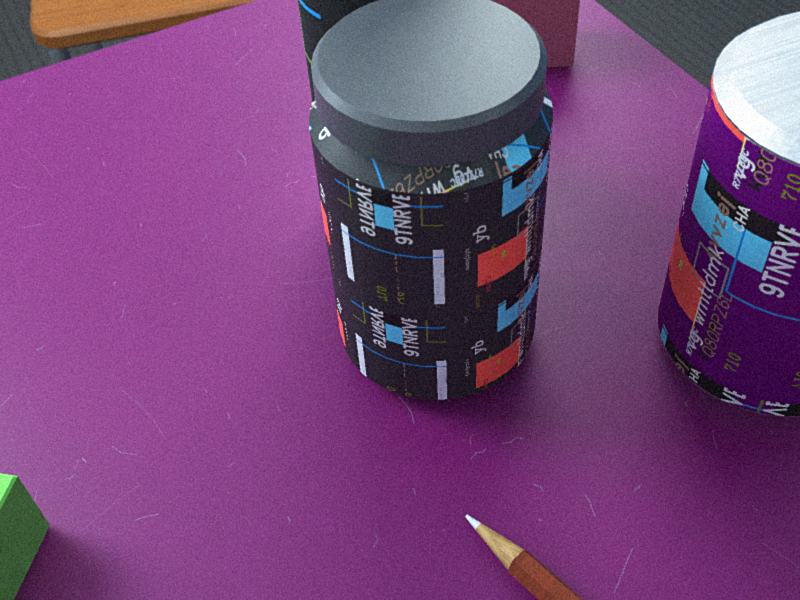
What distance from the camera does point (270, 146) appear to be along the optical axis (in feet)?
1.387

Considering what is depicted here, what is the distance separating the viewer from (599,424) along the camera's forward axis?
0.319 meters

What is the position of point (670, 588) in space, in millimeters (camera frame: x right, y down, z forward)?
(79, 84, 280)

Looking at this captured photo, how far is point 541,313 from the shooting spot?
1.154 ft

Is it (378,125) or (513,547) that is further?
(513,547)

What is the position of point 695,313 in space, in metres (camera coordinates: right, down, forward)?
(0.094, 0.004, 0.304)

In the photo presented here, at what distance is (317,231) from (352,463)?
110mm

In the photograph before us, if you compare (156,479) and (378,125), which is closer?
(378,125)

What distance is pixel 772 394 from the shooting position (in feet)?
0.998

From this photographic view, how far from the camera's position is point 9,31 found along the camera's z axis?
2.235 m

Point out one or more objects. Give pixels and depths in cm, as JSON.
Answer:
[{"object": "jar", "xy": [433, 189], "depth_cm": 25.2}]

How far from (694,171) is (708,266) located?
29 mm

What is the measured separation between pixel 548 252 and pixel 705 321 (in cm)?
8.4

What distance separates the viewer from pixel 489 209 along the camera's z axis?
0.856ft

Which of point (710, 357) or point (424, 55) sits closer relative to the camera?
point (424, 55)

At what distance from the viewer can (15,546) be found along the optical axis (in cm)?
28.4

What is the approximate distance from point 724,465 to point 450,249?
0.118 m

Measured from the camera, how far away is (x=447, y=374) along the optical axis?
0.311 metres
